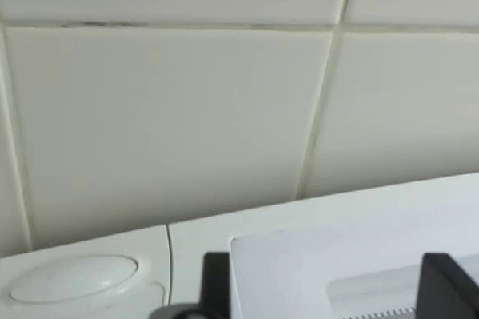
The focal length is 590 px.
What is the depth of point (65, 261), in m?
0.298
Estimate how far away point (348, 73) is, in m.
0.295
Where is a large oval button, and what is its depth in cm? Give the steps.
Location: (73, 277)
Edges: (8, 288), (138, 267)
Span in the image = √((138 − 8)² + (288 − 267)²) = 132 px
True span ≈ 6.5 cm
Distance = focal length × true span / span in the image = 590 × 6.5 / 132 = 29.1 cm
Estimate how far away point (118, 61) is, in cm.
26.7
